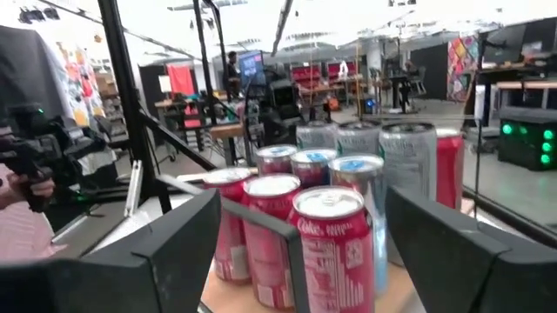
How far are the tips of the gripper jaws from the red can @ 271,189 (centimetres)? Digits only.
15.0

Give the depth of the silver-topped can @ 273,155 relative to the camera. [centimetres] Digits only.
33.2

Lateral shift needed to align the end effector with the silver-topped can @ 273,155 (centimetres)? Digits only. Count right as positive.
-1.6

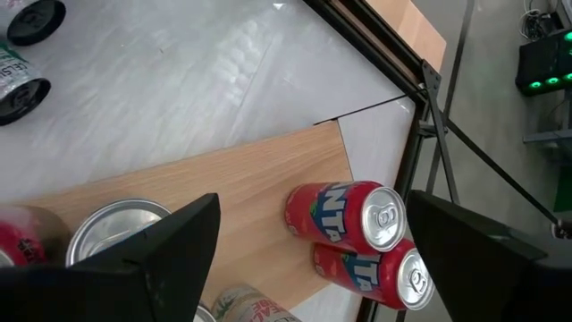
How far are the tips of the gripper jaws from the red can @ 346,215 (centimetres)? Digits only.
14.3

